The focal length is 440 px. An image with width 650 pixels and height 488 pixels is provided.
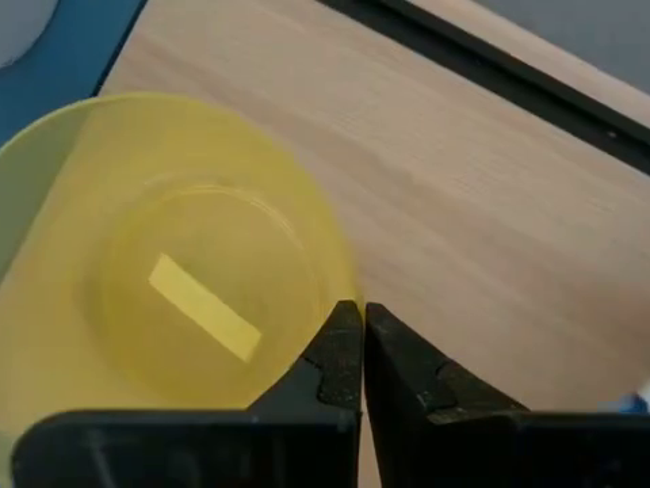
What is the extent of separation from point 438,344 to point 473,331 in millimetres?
15

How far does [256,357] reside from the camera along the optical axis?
0.525 ft

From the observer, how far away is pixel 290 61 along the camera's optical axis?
19.3 cm

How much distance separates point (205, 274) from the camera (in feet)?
0.527

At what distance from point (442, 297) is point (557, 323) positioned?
0.046 m

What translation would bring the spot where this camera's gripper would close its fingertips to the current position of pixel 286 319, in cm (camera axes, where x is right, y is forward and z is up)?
(-2.3, 5.1, -0.9)

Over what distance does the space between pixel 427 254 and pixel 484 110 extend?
6.8 cm

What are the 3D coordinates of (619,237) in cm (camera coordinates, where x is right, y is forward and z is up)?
(12.0, 18.0, 0.2)

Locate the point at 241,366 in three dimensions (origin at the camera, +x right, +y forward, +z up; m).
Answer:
(-0.031, 0.160, -0.045)

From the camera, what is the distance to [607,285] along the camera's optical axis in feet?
0.581

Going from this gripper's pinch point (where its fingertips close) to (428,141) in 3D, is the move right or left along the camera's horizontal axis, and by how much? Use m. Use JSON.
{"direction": "right", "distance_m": 0.036}

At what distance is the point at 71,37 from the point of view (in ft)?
0.772

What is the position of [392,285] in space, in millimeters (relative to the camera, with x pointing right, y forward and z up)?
(28, 182, -17)

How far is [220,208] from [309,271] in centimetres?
4.0

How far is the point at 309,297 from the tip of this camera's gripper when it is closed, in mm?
53

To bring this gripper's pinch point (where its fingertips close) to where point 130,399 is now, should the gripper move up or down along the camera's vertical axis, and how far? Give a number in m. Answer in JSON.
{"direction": "down", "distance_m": 0.036}

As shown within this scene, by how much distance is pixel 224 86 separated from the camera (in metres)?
0.193

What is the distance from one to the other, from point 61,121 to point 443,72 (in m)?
0.151

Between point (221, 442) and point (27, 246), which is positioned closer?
point (221, 442)

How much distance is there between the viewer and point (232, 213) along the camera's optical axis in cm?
16.1

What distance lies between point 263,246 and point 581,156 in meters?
0.140

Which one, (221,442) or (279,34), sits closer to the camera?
(221,442)

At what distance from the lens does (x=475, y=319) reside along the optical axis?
17.9 cm

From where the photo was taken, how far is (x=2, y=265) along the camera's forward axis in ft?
0.466
